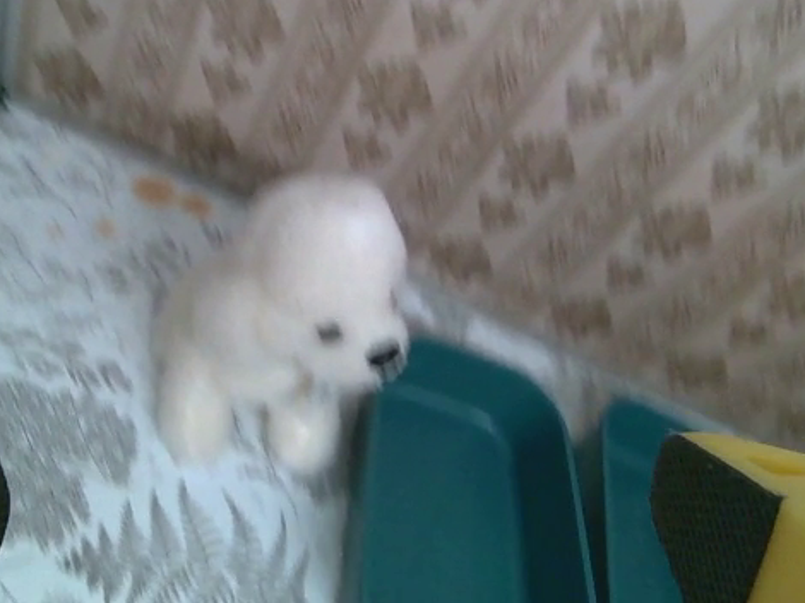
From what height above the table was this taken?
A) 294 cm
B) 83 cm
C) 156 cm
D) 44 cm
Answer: D
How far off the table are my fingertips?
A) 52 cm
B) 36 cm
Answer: B
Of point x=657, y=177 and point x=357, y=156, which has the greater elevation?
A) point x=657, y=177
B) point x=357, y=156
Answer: A
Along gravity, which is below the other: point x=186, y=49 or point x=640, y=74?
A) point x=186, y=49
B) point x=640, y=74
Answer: A
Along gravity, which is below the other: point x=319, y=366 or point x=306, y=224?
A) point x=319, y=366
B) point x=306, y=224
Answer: A
